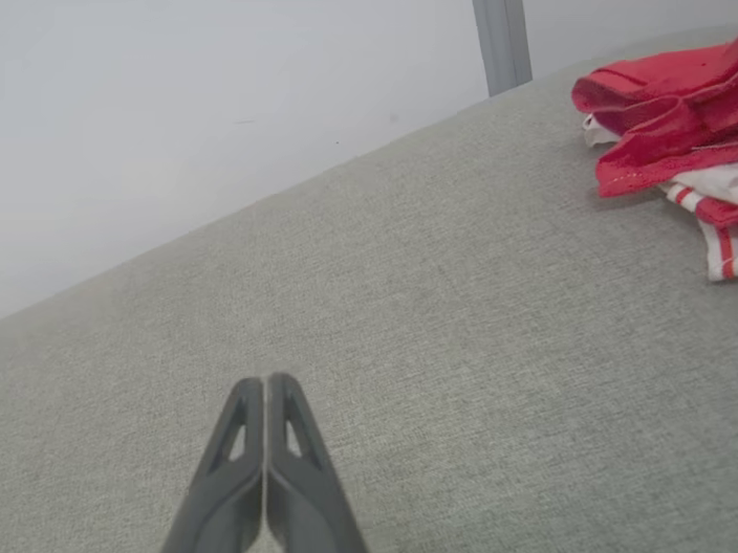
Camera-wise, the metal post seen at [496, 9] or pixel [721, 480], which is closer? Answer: pixel [721, 480]
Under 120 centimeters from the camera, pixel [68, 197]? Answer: yes
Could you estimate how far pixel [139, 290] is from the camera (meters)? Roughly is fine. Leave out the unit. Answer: 0.36
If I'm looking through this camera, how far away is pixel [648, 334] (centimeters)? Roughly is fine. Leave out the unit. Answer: 21
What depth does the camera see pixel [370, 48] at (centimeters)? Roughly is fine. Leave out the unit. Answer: 57
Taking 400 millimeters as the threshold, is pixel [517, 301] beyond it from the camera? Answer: no
